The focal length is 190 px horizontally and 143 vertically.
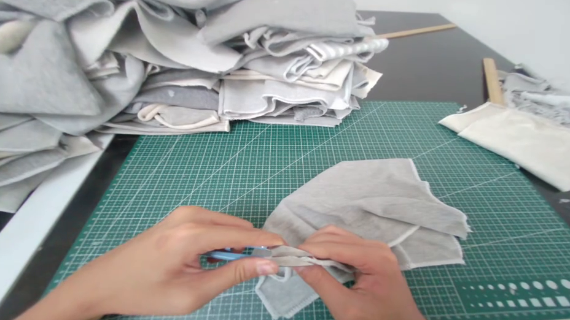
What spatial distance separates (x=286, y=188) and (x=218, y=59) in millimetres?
249

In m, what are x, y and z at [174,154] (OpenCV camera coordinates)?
(-0.170, -0.009, 0.304)

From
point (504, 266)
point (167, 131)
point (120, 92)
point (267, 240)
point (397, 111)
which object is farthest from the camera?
point (397, 111)

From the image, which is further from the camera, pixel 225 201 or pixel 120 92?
pixel 120 92

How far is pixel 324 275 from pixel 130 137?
425 millimetres

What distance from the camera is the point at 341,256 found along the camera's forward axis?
0.13m

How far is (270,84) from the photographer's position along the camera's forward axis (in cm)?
30.1

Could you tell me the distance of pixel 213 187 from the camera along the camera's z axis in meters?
0.26

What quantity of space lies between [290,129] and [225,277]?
29.1 centimetres

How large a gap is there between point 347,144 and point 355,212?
15.4cm

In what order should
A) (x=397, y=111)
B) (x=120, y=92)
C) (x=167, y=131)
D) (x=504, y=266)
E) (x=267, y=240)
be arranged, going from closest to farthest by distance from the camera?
(x=267, y=240) → (x=504, y=266) → (x=120, y=92) → (x=167, y=131) → (x=397, y=111)

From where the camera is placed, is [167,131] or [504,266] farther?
[167,131]

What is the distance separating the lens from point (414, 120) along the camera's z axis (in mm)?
362

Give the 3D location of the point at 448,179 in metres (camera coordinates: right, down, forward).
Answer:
(0.248, 0.040, 0.269)

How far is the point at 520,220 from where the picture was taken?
0.23 m

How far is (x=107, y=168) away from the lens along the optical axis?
362 mm

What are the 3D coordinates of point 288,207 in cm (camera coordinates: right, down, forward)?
(0.4, 7.7, 22.0)

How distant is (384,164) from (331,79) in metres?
0.18

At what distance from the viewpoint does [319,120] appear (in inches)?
13.60

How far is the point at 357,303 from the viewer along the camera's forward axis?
0.357ft

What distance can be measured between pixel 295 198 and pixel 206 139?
204 mm

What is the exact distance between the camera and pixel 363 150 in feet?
1.01

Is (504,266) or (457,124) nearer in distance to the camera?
(504,266)
